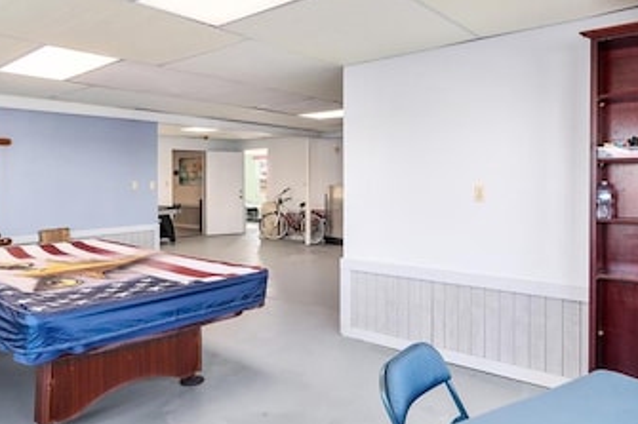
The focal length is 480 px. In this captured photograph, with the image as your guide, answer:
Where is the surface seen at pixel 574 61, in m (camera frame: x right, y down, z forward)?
(1.64, -0.98, 3.01)

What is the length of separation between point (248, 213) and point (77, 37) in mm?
11731

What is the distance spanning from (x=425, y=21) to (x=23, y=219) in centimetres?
520

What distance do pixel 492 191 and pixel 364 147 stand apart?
1.17m

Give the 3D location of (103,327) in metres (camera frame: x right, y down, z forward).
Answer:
(-1.12, 0.59, 2.57)

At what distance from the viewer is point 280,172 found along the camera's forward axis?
34.1 feet

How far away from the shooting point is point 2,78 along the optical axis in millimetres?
4568

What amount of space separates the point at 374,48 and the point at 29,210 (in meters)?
4.65

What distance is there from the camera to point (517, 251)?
3.35m

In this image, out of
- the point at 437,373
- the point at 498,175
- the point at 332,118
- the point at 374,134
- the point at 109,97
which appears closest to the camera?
the point at 437,373

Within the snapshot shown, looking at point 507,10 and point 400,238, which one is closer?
point 507,10

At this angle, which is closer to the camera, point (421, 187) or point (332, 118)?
point (421, 187)

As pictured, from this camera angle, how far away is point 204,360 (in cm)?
386

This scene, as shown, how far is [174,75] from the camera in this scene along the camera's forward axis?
14.4 feet

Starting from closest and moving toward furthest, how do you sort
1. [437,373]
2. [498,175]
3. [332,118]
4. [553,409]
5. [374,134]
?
1. [553,409]
2. [437,373]
3. [498,175]
4. [374,134]
5. [332,118]

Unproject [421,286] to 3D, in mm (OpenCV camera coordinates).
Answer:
(817, 565, 3869)

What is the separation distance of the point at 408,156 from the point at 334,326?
1807 mm

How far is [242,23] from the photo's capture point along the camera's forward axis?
296 centimetres

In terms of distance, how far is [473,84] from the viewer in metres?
3.44

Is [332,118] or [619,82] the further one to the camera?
[332,118]

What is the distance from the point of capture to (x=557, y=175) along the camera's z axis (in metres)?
3.14

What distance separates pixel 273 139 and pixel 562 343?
8.25 metres

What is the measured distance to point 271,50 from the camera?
3590 mm
